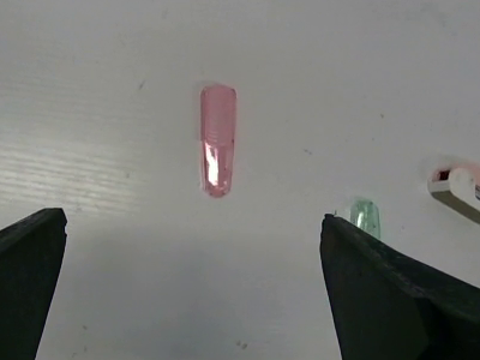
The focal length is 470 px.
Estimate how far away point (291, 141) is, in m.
0.381
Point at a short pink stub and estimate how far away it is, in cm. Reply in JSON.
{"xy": [217, 99], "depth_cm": 36.1}
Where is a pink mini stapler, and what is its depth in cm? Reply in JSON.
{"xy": [474, 190], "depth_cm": 38.5}
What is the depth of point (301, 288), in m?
0.371
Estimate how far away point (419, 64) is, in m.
0.415
